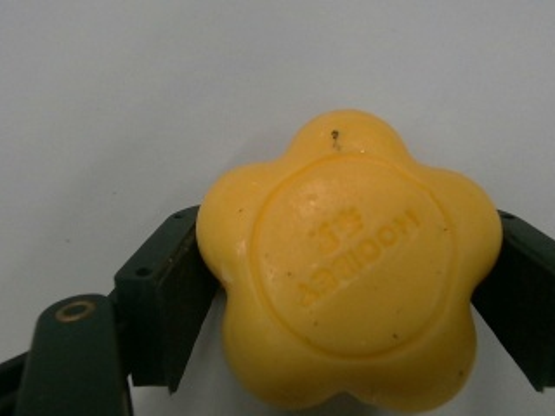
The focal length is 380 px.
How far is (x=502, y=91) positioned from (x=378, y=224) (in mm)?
86

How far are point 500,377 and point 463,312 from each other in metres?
0.051

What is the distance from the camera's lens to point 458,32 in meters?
0.122

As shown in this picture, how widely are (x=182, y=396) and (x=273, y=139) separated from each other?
0.076 metres

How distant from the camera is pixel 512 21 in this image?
0.121 m

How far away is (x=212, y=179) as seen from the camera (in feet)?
0.373

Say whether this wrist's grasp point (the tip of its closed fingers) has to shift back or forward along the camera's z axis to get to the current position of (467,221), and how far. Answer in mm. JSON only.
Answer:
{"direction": "back", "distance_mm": 46}

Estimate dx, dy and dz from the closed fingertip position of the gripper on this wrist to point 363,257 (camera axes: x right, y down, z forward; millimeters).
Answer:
(-2, 1, -51)

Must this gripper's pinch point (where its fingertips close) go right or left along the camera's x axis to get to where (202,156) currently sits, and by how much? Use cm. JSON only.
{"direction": "left", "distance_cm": 3.9}

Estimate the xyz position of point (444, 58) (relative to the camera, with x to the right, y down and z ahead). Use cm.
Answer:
(5.5, -4.9, 12.0)

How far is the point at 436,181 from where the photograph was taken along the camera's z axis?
0.225 feet

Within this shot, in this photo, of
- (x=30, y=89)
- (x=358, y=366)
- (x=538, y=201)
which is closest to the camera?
(x=358, y=366)

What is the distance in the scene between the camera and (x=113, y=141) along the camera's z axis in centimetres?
11.9

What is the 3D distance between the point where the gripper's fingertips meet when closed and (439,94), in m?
0.056

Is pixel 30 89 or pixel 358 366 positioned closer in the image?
pixel 358 366

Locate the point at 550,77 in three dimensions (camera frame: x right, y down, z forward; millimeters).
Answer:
(88, -42, 115)

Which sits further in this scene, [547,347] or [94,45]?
[94,45]

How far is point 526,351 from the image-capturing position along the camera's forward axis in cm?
7.1

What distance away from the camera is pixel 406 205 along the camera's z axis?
6.3 cm

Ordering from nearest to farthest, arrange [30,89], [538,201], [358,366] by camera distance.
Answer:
[358,366]
[538,201]
[30,89]

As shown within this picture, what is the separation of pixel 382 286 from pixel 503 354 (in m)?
0.062

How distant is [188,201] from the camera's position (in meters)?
0.112

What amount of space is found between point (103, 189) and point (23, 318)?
0.041 metres

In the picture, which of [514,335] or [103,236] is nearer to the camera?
[514,335]

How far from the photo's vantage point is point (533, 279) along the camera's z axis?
68 mm

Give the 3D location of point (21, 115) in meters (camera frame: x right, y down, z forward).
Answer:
(-0.081, -0.030, 0.124)

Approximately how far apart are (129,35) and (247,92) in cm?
4.7
